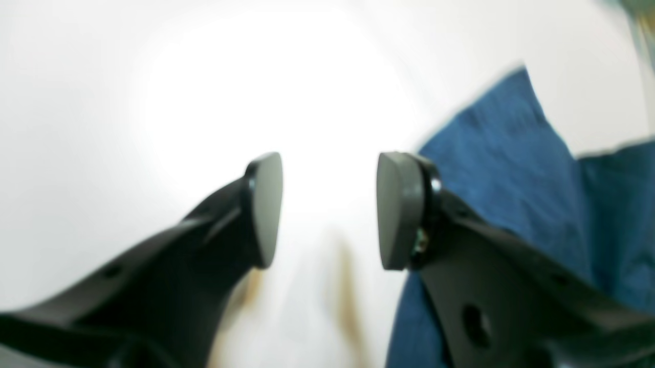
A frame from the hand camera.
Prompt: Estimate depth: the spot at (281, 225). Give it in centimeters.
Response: Its depth is about 15.3 cm.

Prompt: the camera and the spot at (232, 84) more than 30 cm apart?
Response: No.

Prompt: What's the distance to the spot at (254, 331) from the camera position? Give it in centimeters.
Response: 13.6 cm.

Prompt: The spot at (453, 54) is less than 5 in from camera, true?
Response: No.

